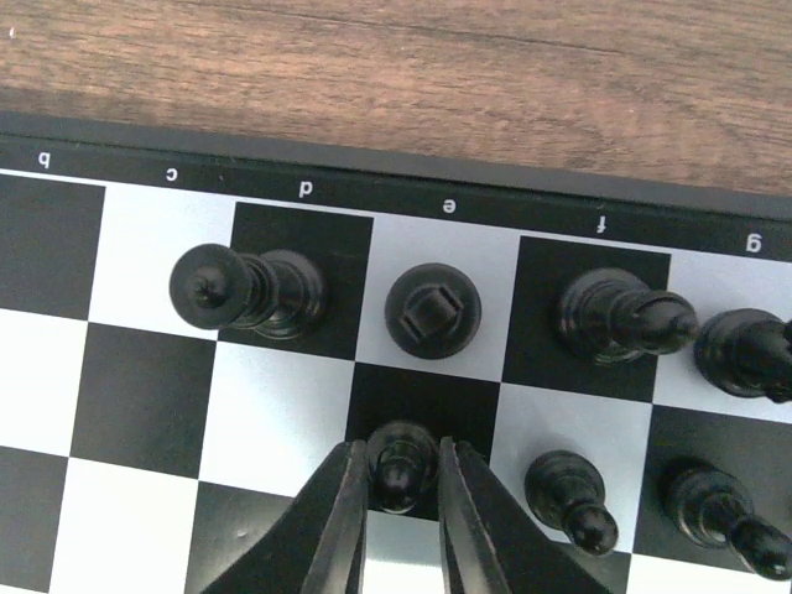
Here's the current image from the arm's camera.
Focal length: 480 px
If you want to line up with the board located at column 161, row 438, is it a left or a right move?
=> Left.
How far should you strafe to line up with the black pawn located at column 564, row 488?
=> Right by 31 mm.
